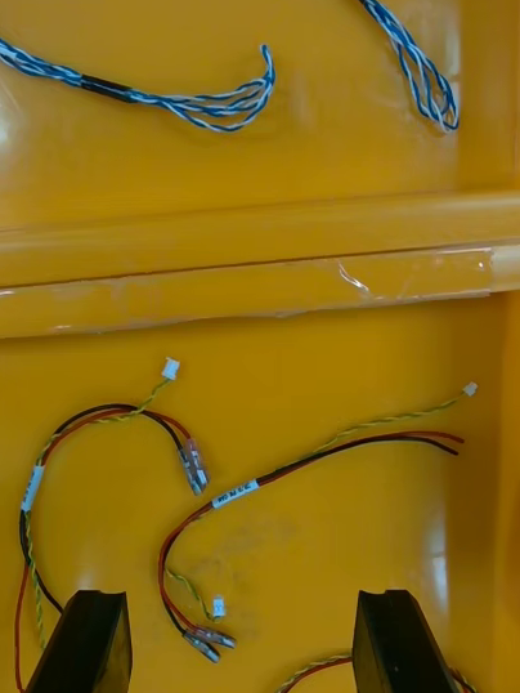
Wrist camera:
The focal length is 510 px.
**From this vantage point, how far off is point (358, 464)?
A. 15.8 in
B. 9.5 in
C. 3.4 in
D. 5.7 in**
B

**Distance between point (99, 165) and point (358, 464) please
A. 6.9 in
B. 3.9 in
C. 1.3 in
D. 2.2 in**
A

**Compared with point (237, 576), is point (99, 165) closer to the camera?
A. Yes
B. No**
A

**Please tell me the depth of point (37, 433) as seen from the camera.
A. 8.9 in
B. 4.3 in
C. 2.1 in
D. 18.6 in**
A

